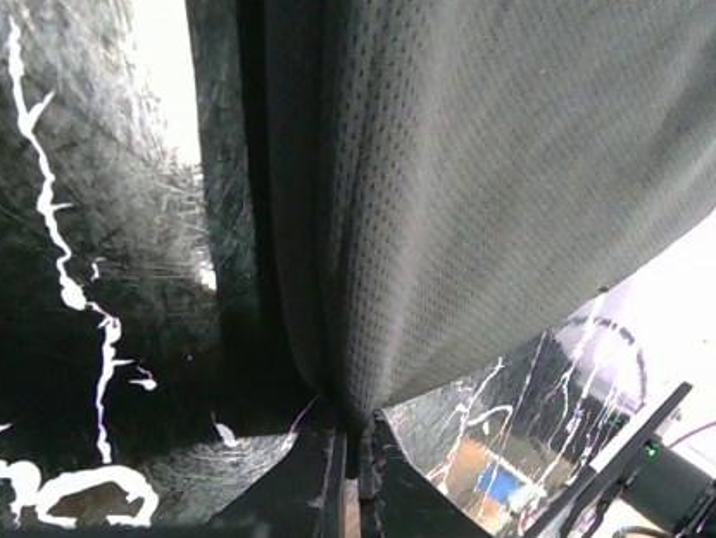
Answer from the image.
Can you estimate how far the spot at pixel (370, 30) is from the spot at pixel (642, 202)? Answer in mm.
105 mm
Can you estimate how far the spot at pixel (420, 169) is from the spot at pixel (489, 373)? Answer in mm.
122 mm
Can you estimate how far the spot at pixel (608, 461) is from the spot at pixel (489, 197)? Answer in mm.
467 mm
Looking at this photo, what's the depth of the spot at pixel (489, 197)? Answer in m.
0.131 m
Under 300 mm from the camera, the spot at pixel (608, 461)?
No
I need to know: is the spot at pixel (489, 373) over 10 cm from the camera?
Yes
